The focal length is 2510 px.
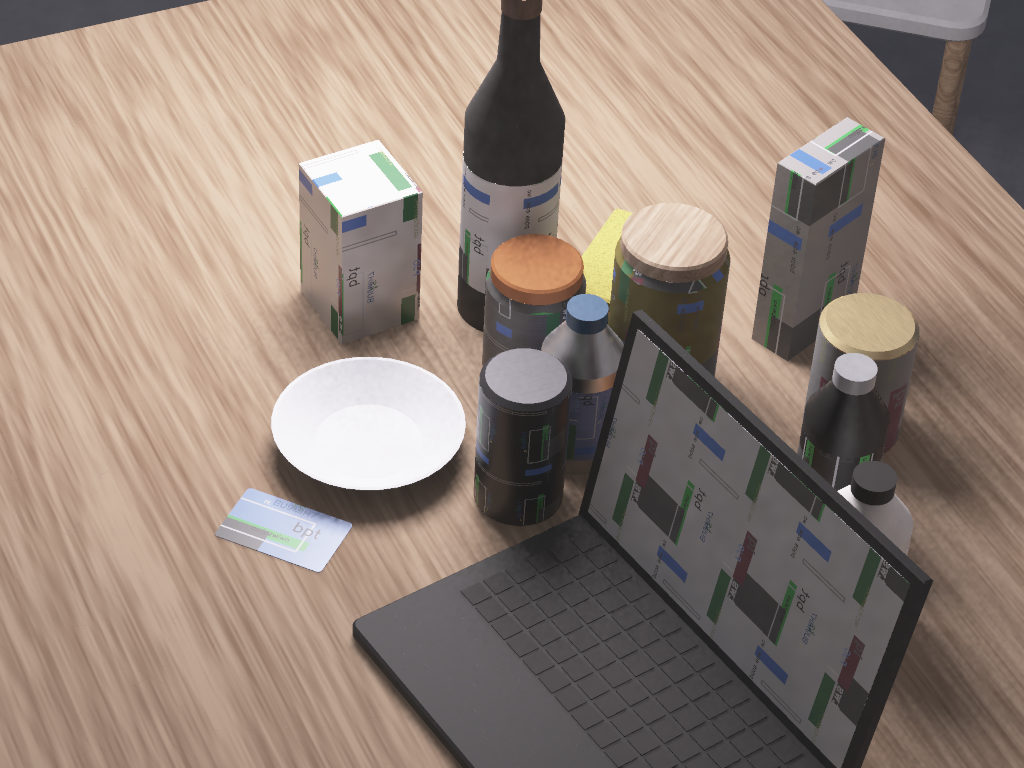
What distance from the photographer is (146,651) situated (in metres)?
1.726

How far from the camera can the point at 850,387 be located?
5.741 ft

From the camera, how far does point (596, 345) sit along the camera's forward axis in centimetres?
180.6

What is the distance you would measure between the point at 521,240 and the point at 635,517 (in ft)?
0.837

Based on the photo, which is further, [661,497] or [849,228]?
[849,228]

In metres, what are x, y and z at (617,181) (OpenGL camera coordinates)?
(0.090, 0.173, -2.139)

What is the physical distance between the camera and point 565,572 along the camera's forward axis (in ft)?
5.845

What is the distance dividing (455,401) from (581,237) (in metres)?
0.254

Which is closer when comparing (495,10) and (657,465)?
(657,465)

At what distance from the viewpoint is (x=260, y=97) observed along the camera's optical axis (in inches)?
86.79

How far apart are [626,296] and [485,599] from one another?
10.19 inches

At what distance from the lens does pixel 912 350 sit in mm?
1839

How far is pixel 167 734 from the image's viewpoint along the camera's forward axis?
1.673m

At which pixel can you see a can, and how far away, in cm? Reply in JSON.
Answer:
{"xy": [522, 436], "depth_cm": 176.5}

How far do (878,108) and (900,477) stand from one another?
18.53 inches

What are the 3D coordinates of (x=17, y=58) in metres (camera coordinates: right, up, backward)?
(-0.440, 0.289, -2.231)

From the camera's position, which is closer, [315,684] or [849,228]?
[315,684]

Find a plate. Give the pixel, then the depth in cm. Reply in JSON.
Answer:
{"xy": [368, 423], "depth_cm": 189.8}

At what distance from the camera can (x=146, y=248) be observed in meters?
2.045
